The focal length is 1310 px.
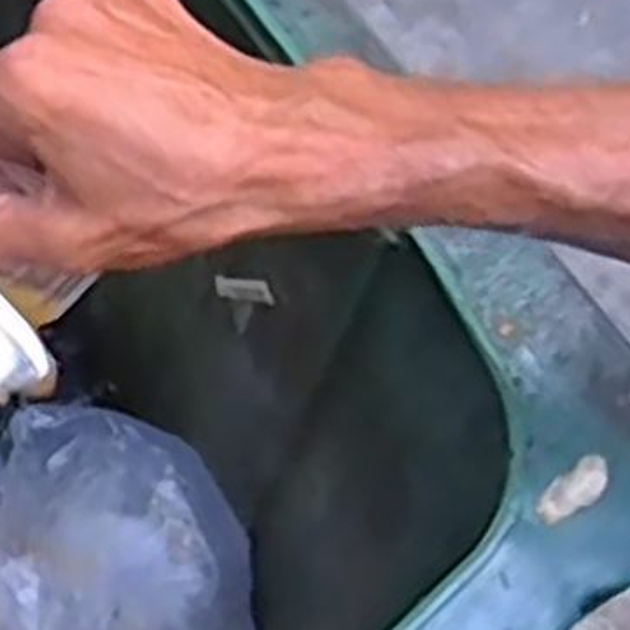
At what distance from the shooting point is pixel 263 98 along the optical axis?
1.264ft

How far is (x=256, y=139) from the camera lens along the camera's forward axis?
379 mm

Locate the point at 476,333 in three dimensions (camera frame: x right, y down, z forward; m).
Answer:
(0.064, 0.007, 0.532)

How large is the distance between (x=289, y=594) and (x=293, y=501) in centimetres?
10.7

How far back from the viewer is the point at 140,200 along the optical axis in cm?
38.1

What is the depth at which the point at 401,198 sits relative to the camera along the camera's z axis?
1.239 feet

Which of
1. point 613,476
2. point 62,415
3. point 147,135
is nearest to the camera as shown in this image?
point 147,135

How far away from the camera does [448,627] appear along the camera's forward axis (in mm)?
489

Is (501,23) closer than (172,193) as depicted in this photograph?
No

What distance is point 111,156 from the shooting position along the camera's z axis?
37.5 cm

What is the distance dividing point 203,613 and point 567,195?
62.7 centimetres

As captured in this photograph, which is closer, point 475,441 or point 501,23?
point 475,441

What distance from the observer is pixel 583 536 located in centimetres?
51.3

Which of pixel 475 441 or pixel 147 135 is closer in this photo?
pixel 147 135

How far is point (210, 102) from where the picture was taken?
0.380 m

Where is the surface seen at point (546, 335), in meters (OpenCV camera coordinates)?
(0.092, 0.008, 0.539)

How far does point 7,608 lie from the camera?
1.008 m

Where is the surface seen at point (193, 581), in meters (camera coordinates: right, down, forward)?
(-0.088, 0.194, 0.943)

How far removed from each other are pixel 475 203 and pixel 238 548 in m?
0.642

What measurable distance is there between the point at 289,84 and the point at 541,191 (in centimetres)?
7.9

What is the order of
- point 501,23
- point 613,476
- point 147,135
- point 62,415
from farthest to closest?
point 501,23 > point 62,415 > point 613,476 > point 147,135

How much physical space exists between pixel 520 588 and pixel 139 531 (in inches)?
20.46

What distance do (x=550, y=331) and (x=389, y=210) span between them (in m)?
0.179
